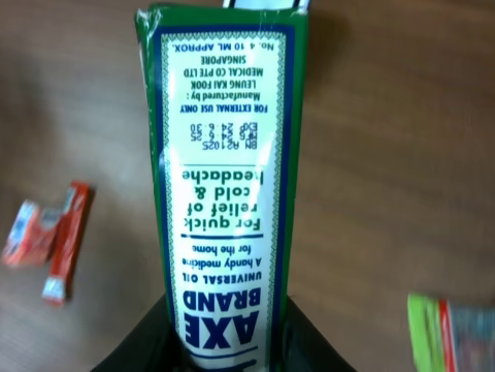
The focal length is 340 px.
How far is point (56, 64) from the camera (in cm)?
47.1
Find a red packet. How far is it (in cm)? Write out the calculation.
Pixel: (57, 292)
Edge pixels: (54, 304), (83, 183)
Span in pixels = √((83 − 54)² + (304 − 183)²) = 124 px
Real span ≈ 15.7 cm
Distance = focal length × real span ÷ span in pixels = 340 × 15.7 ÷ 124 = 43.0 cm
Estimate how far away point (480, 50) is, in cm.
37.7
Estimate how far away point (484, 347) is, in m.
0.323
